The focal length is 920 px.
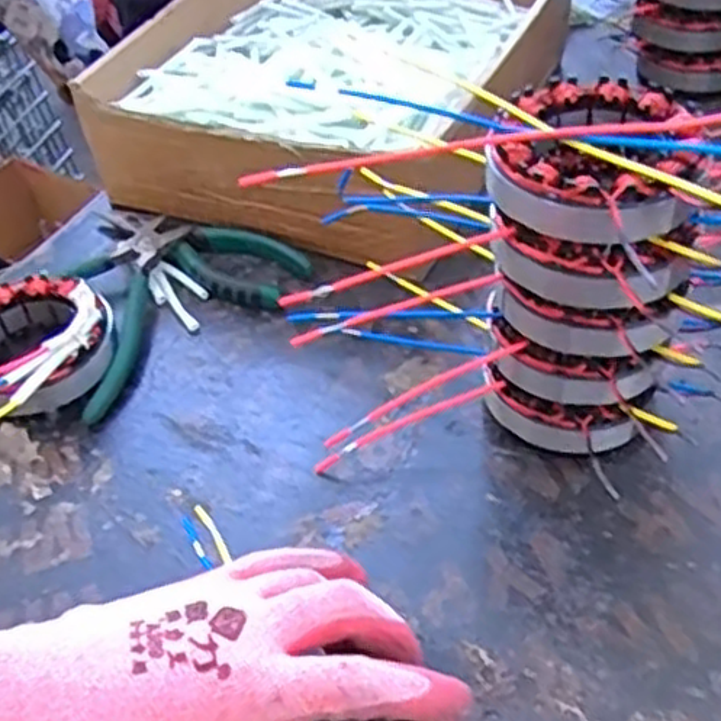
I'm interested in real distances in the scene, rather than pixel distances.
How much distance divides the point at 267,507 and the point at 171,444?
0.216 feet

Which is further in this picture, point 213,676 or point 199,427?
point 199,427

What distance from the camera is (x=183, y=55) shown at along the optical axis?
2.038ft

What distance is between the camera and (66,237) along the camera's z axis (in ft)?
1.978

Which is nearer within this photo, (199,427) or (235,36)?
(199,427)

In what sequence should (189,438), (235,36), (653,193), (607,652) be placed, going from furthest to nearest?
(235,36), (189,438), (607,652), (653,193)

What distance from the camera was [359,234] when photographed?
539 millimetres

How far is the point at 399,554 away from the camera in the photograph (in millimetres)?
421

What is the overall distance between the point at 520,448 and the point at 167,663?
219 mm

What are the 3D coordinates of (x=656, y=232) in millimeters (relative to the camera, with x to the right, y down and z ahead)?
(112, -48, 341)

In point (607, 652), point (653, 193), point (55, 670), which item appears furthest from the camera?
point (607, 652)

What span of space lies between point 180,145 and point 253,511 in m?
0.236

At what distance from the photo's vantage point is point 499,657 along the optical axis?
0.382m

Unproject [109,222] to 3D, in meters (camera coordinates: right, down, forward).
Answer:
(-0.165, -0.091, 0.606)

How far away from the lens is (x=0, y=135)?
128.2 cm

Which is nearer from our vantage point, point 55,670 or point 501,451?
point 55,670

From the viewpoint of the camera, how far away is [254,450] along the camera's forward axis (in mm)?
468

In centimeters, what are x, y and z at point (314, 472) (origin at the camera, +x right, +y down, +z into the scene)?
(-2.3, 5.5, 45.4)

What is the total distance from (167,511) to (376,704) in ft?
0.559

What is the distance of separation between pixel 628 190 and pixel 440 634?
7.80 inches

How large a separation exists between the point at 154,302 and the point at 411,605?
24.8 cm

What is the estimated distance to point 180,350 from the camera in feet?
1.717

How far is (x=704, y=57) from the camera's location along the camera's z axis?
665mm
